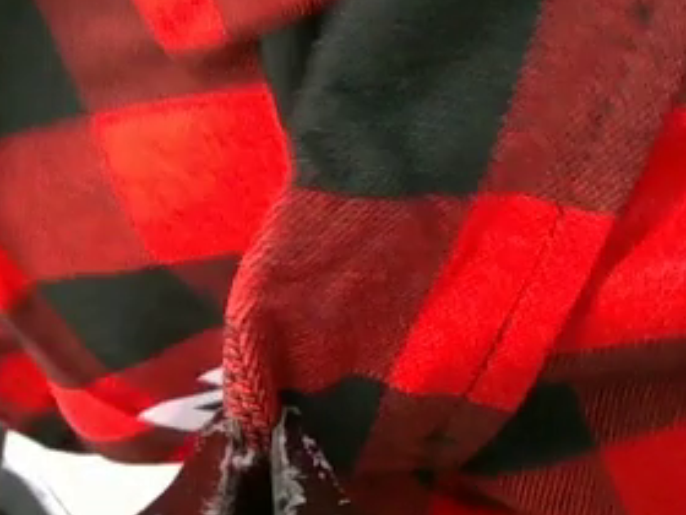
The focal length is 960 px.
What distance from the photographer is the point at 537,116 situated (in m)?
0.14

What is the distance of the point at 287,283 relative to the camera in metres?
0.13

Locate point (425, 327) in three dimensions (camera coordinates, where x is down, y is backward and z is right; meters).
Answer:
(0.010, -0.142, 0.012)

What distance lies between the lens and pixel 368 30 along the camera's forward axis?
0.13m

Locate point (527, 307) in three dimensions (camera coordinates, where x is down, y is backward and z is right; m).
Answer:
(0.007, -0.142, 0.027)

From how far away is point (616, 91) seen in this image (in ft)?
0.45

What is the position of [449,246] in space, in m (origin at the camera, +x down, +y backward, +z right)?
(-0.001, -0.140, 0.015)

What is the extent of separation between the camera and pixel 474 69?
5.27 inches

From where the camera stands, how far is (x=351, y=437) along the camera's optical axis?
14.5cm

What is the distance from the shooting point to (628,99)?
0.447 feet

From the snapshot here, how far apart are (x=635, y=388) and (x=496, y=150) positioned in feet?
0.15

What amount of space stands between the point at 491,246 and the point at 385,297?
17mm

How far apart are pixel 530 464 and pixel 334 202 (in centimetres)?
5.6

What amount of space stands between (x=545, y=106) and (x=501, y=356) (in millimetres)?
37

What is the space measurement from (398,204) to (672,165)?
0.131 ft

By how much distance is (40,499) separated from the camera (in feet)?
1.91

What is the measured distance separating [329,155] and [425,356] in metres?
0.03

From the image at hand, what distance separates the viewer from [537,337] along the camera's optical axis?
14.2cm
